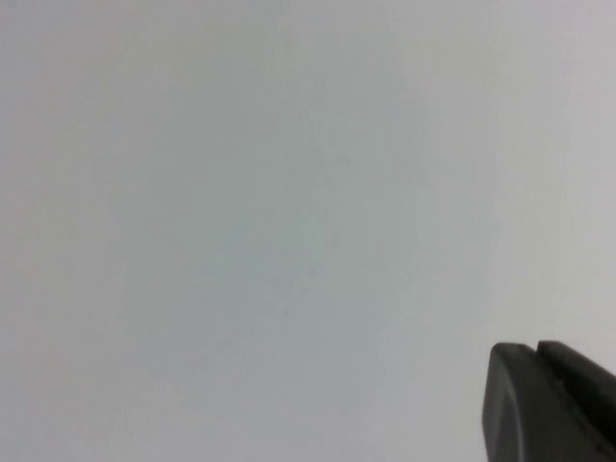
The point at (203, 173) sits 395 millimeters from the camera.
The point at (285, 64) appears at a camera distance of 383 millimeters.
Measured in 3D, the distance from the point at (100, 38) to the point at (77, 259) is 149 millimeters.
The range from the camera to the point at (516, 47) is 381 millimeters.
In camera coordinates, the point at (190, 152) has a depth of 393 millimeters.
